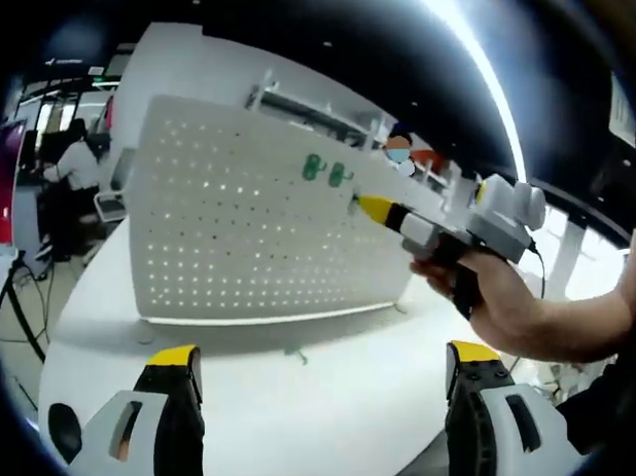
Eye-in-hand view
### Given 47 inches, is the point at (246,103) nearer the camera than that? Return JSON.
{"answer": false}

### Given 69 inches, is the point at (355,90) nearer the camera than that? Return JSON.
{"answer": false}

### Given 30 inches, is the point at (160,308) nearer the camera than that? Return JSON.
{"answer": true}

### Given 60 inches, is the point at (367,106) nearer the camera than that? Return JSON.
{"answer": false}

